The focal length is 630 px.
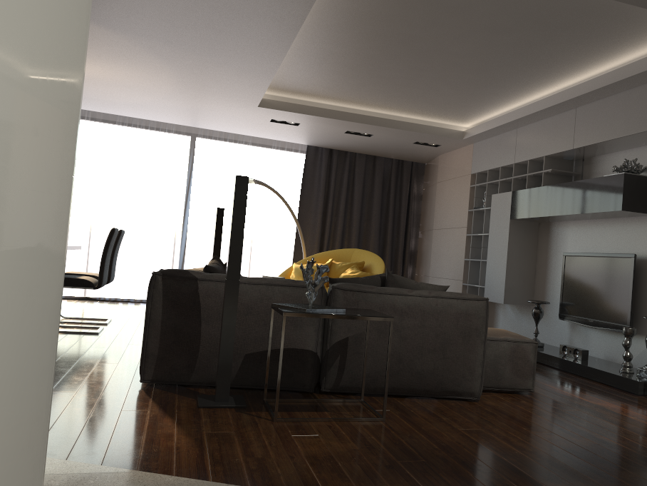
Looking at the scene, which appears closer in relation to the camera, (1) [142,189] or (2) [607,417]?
(2) [607,417]

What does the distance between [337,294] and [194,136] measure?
20.2 ft

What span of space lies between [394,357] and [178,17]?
2.90 meters

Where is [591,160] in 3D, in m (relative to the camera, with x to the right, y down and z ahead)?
(2.72, -0.84, 6.11)

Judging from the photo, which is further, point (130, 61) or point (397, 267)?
point (397, 267)

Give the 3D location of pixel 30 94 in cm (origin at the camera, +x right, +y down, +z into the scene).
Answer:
(-40, -21, 94)

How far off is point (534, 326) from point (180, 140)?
18.5 ft

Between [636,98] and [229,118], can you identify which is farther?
[229,118]

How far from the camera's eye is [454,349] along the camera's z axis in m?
3.94

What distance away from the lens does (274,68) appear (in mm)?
5733

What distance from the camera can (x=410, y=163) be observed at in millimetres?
10055

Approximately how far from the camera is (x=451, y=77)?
596cm

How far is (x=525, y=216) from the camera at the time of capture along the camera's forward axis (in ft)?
21.5

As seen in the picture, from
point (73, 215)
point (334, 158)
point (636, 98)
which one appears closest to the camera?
point (636, 98)

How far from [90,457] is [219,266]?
86.4 inches

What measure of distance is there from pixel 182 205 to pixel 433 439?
23.0ft

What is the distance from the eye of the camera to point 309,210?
9666 mm

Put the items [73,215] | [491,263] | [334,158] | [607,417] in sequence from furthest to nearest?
1. [334,158]
2. [73,215]
3. [491,263]
4. [607,417]

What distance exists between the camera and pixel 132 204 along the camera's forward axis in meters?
9.23

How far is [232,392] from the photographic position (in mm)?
3888

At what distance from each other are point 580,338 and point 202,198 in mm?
5812

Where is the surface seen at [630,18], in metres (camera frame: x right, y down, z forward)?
(2.13, -1.56, 4.13)

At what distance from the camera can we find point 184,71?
616 cm
